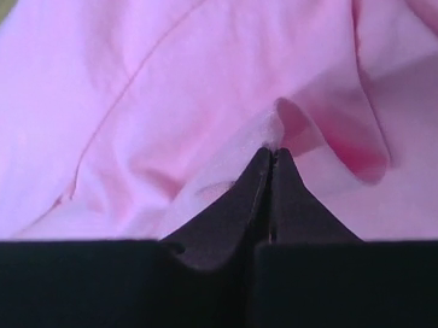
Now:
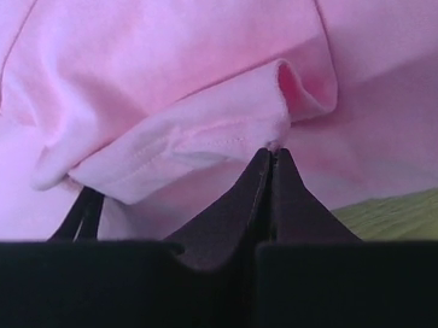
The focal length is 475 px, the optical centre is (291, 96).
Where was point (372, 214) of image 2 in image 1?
hidden
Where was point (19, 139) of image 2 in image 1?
[88, 220]
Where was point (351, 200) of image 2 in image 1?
hidden
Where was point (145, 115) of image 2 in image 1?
hidden
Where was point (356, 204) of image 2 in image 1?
hidden
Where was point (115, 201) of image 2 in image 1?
hidden
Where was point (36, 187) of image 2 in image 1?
hidden
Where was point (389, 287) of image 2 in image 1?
on the gripper
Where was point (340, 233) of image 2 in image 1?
on the gripper
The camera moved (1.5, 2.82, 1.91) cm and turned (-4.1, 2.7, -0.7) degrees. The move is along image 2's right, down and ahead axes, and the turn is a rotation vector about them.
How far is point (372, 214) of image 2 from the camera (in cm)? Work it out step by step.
Same point in image 1: hidden, so can't triangulate
Depth by eye ≈ 19.5 cm
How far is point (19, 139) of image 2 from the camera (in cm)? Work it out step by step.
Same point in image 1: (88, 220)
Lens distortion: small
Corrected for the turn = (88, 220) rotated by (4.1, -2.7, 0.7) degrees = (63, 184)
Disparity in y = 184 - 139 = 45 px
Pixels from centre = 184 - 96 = 88 px
Depth = (focal length · move down - pixels from centre · move ahead) / disparity = (475 · 2.82 - 88 · 1.91) / 45 = (1339.5 - 168.08) / 45 = 1171.42 / 45 = 26.0 cm
